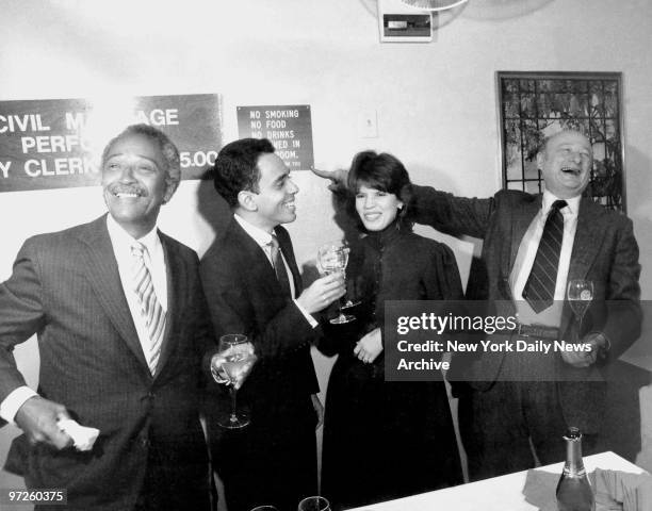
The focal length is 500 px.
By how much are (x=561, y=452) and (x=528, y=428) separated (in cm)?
13

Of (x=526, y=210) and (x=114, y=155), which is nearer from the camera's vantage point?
(x=114, y=155)

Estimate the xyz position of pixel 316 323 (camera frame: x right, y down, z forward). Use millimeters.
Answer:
(-28, 206, 1518)

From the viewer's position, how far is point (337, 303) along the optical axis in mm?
1574

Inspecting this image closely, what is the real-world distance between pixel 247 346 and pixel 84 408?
0.47m

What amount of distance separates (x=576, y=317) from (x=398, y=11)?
120 cm

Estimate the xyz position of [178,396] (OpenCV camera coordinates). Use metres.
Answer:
(-0.43, 0.41, 1.46)

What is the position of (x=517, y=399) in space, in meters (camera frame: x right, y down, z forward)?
(0.68, 0.52, 1.78)

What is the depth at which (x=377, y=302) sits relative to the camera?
1.68m

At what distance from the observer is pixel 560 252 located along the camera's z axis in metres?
1.72

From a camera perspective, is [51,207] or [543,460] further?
[543,460]

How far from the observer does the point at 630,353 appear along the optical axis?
2.01 metres

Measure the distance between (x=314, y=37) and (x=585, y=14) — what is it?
1.04 meters

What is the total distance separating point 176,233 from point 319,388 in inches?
27.3

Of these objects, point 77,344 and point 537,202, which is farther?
point 537,202

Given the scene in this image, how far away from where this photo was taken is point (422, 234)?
1.75 m

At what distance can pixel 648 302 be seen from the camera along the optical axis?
77.0 inches

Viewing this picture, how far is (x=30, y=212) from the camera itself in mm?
1386

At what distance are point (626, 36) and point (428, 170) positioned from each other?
0.95 meters

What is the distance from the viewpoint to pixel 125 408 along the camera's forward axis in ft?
4.59

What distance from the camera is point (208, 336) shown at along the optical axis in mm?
1483
